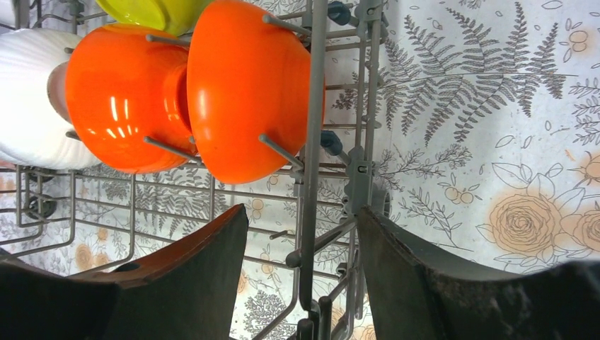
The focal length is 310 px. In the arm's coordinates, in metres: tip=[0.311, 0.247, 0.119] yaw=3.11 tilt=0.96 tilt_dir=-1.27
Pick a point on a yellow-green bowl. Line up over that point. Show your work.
Yellow-green bowl: at (169, 15)
Where the gripper would land: (362, 196)
Error right in the image ≈ -0.141 m
Error up in the image ≈ 0.150 m
Image right, in the arm's axes = (cos(yaw), sin(yaw)) = (cos(3.11), sin(3.11)) = (-1.000, 0.032)
Image up, in the arm's axes = (-sin(yaw), cos(yaw)) = (-0.032, -1.000)
Move = error right × image right + error up × image up = -0.141 × (-1.000, 0.032) + 0.150 × (-0.032, -1.000) = (0.136, -0.155) m
Goal = tip + move = (0.311, 0.247) + (0.136, -0.155) = (0.447, 0.092) m
Distance to move = √(0.136² + (-0.155)²) = 0.206 m
Lined up before the move (within 0.02 m)? 0.206 ≥ 0.02, so no
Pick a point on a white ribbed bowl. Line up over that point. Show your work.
White ribbed bowl: at (23, 67)
Where the gripper would land: (362, 196)
Error right in the image ≈ -0.210 m
Error up in the image ≈ 0.096 m
Image right, in the arm's axes = (cos(yaw), sin(yaw)) = (cos(3.11), sin(3.11)) = (-1.000, 0.032)
Image up, in the arm's axes = (-sin(yaw), cos(yaw)) = (-0.032, -1.000)
Move = error right × image right + error up × image up = -0.210 × (-1.000, 0.032) + 0.096 × (-0.032, -1.000) = (0.207, -0.103) m
Goal = tip + move = (0.311, 0.247) + (0.207, -0.103) = (0.518, 0.144) m
Distance to move = √(0.207² + (-0.103)²) = 0.231 m
Lined up before the move (within 0.02 m)? 0.231 ≥ 0.02, so no
